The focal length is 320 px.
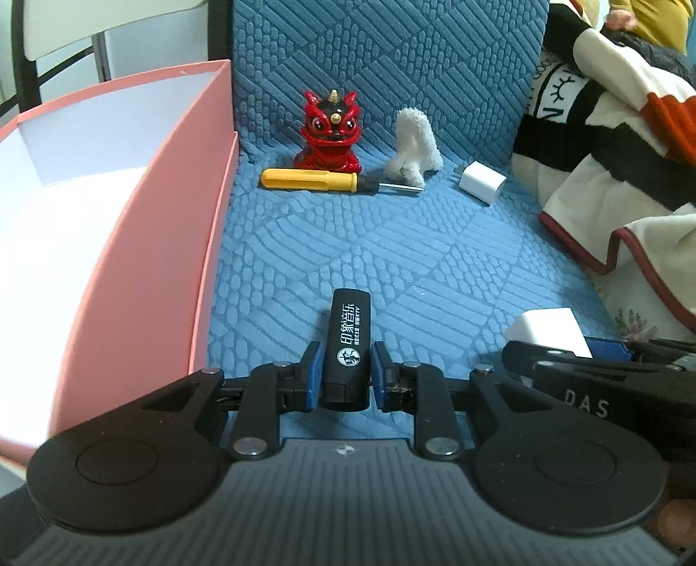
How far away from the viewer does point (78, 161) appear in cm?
27.7

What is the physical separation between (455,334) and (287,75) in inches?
11.54

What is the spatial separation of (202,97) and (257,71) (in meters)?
0.131

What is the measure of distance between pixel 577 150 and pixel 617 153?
0.058m

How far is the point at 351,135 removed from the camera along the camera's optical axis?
0.973ft

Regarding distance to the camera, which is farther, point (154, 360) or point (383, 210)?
point (383, 210)

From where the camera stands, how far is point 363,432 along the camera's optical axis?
0.167 metres

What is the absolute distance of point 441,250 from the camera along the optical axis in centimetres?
27.5

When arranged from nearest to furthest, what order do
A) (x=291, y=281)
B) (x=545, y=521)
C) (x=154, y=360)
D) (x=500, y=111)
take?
(x=545, y=521) → (x=154, y=360) → (x=291, y=281) → (x=500, y=111)

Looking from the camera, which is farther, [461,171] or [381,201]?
[461,171]

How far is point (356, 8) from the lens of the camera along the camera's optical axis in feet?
0.833

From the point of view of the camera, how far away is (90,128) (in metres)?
0.256

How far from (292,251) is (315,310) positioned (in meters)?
0.058

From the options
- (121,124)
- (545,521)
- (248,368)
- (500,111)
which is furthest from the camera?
(500,111)

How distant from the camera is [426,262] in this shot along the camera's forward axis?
0.263 metres

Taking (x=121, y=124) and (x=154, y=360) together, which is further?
(x=121, y=124)

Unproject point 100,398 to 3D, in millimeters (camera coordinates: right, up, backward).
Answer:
(-71, -35, -68)

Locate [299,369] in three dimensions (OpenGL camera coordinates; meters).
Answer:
(-0.018, -0.034, -0.113)

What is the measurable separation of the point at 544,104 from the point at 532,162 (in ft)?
0.268

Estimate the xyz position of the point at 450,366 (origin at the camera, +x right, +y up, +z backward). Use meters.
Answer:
(0.064, -0.060, -0.201)

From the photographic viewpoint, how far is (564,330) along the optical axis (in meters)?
0.174

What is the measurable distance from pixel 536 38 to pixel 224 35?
35.5 cm

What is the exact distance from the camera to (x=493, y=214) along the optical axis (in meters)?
0.326
